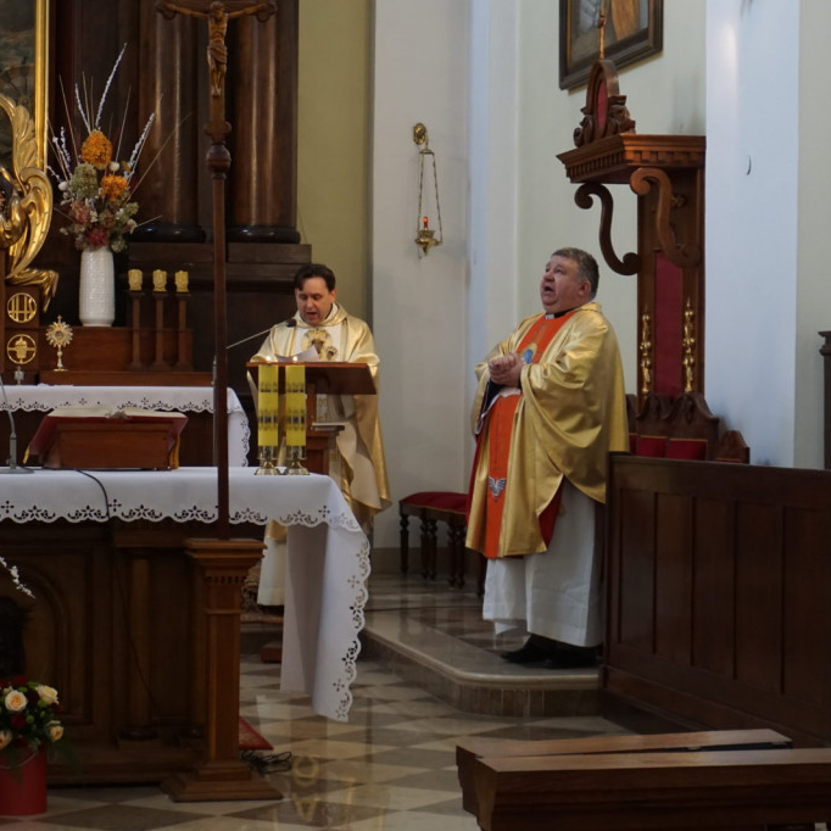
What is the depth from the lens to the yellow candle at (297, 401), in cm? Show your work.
Opposite edges: (295, 364), (295, 448)
Physical size parallel to the image plane ~ 29.4 cm
Size in pixels = 448 - 364 = 84 px
Focal length ~ 1690 px
Depth = focal length * physical size / size in pixels = 1690 * 29.4 / 84 = 591.5 cm
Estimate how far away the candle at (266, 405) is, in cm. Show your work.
Opposite edges: (268, 362), (268, 448)
Physical size parallel to the image plane ~ 30.0 cm
Size in pixels = 448 - 362 = 86 px
Depth = focal length * physical size / size in pixels = 1690 * 30.0 / 86 = 589.5 cm
